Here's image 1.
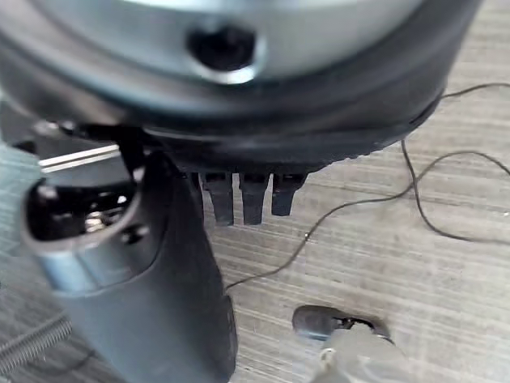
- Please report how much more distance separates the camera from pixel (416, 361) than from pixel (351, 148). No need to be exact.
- 416 millimetres.
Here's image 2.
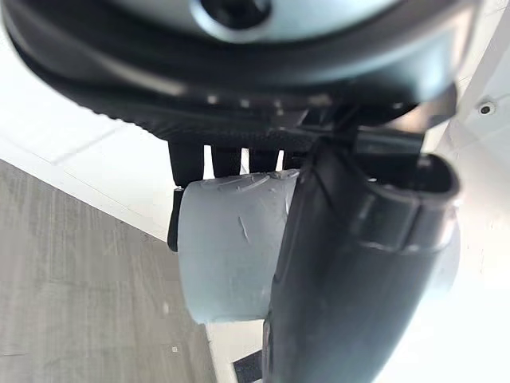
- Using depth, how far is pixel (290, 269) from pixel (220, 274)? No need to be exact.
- 39 millimetres.
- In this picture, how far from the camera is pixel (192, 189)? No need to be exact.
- 116 millimetres.
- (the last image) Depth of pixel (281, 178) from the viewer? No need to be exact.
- 112 millimetres.
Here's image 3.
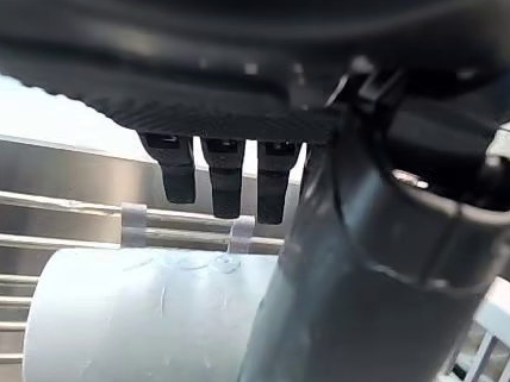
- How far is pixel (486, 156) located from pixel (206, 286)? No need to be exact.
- 116 millimetres.
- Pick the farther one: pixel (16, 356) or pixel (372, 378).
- Pixel (16, 356).
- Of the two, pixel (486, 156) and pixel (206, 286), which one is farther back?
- Pixel (206, 286).
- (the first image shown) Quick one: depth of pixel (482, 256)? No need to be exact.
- 494 millimetres.
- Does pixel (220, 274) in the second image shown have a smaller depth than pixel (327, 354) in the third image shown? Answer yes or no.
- No.
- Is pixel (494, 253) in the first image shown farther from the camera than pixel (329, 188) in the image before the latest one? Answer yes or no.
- Yes.
